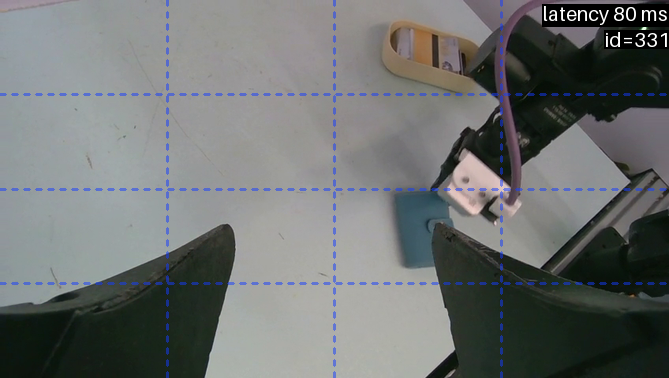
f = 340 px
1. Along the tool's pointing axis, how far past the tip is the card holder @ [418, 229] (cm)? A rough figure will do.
17 centimetres
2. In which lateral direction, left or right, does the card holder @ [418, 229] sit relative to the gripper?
right
